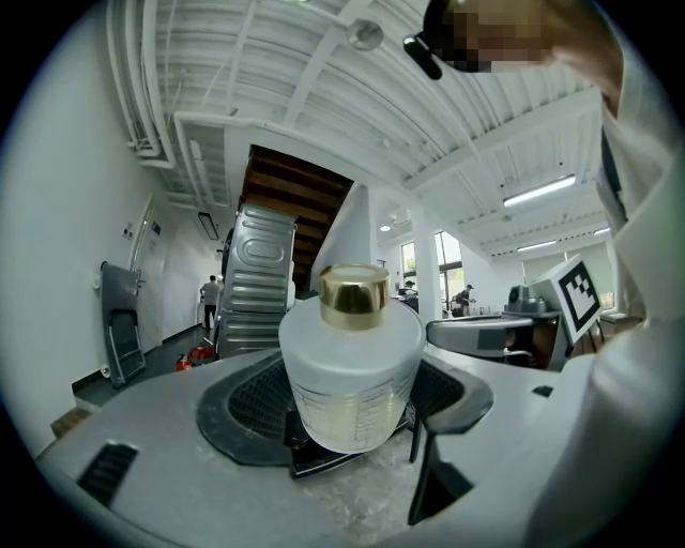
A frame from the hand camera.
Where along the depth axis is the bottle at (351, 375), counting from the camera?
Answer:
0.2 feet
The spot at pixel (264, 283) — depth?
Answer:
3.7 feet
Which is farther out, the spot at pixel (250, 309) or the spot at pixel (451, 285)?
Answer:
the spot at pixel (451, 285)
